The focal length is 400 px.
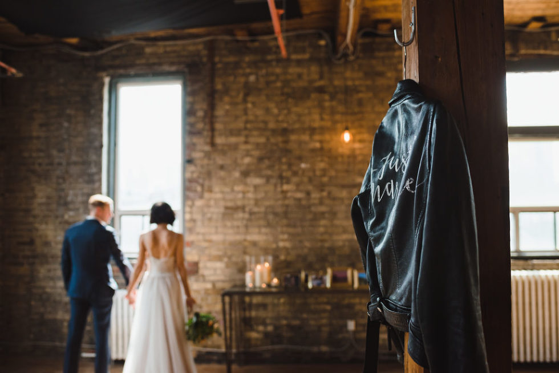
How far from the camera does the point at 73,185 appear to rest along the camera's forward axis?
5.14 metres

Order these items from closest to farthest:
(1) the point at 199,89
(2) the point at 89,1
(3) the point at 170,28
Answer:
(2) the point at 89,1 → (3) the point at 170,28 → (1) the point at 199,89

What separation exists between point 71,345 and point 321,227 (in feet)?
9.49

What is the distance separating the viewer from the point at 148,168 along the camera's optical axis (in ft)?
17.0

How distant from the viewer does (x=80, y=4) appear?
358 centimetres

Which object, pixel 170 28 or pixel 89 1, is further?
pixel 170 28

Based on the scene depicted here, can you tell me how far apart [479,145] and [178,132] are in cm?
429

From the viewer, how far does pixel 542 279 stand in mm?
4457

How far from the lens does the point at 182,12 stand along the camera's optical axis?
3.86 meters

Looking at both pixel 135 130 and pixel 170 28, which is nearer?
pixel 170 28

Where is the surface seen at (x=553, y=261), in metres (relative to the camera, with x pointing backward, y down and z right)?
(-4.66, 0.88, 3.22)

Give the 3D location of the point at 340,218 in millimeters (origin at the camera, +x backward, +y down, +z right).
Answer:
(-4797, 391, 737)

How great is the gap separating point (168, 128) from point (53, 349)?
3.17m

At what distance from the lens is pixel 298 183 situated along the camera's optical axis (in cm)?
486

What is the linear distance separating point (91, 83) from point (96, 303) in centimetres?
291

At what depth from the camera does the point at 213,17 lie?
416 cm

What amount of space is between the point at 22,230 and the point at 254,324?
3.28 meters

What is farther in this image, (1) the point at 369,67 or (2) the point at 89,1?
(1) the point at 369,67

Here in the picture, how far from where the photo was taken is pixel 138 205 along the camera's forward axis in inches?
202

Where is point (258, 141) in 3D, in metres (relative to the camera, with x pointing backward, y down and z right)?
(-4.92, -0.56, -0.26)

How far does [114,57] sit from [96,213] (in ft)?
7.62

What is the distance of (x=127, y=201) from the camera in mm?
5156

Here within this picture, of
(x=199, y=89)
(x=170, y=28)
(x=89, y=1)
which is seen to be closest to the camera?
(x=89, y=1)
